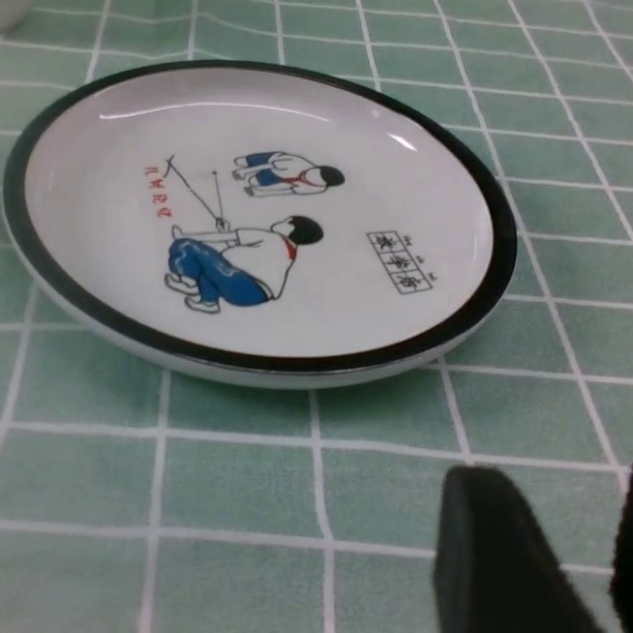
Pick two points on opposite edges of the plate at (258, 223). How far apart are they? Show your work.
Actual size ≈ 18.9 cm
Edges: (3, 193), (514, 257)
Size in the image = √((514 − 3)² + (257 − 193)²) = 515 px
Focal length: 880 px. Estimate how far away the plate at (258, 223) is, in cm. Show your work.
Distance = focal length × actual size ÷ size in the image = 880 × 18.9 ÷ 515 = 32.3 cm
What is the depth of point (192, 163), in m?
0.372
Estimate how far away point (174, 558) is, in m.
0.242
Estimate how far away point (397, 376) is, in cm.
30.5
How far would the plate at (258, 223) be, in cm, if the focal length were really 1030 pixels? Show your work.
Distance = focal length × actual size ÷ size in the image = 1030 × 18.9 ÷ 515 = 37.8 cm
